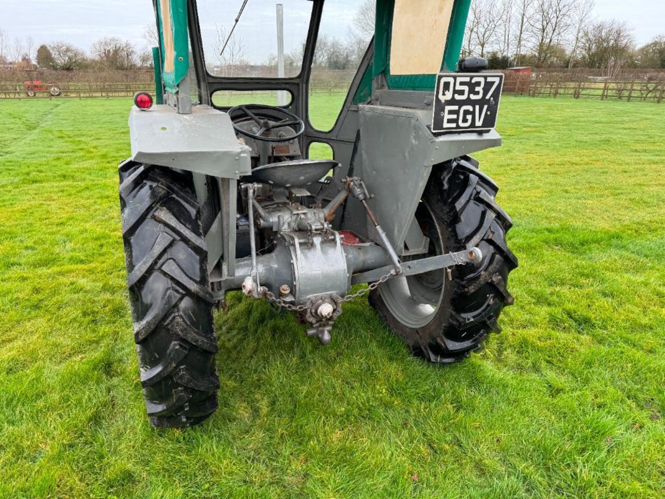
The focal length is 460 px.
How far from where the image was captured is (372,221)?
256 cm

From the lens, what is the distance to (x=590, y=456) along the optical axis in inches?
86.8

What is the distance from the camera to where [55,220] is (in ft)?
17.6

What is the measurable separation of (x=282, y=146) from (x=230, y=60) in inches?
28.2

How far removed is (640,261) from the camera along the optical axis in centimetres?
442

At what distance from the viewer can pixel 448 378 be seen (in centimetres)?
271

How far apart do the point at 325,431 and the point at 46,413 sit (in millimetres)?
1447

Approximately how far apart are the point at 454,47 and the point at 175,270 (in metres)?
1.63

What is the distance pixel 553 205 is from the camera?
624 centimetres

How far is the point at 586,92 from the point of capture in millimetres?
26734

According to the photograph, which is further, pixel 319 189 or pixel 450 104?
pixel 319 189

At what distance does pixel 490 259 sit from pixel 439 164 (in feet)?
1.88

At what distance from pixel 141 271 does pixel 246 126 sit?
1.63 meters

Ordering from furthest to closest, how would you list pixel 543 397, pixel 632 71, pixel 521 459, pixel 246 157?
pixel 632 71 > pixel 543 397 > pixel 521 459 > pixel 246 157

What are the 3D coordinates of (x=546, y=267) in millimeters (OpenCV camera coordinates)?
(1988, 169, 4273)

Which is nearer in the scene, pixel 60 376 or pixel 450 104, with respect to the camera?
pixel 450 104

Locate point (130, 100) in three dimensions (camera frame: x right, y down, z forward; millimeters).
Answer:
(-10667, -7884, 24344)

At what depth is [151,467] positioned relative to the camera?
2104mm

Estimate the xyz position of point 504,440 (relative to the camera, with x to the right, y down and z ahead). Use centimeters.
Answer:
(85, 95, 228)

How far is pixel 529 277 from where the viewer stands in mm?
4074

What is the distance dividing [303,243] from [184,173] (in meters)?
0.67

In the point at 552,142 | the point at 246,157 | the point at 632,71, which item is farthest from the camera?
the point at 632,71

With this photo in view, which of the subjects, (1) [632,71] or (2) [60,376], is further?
(1) [632,71]
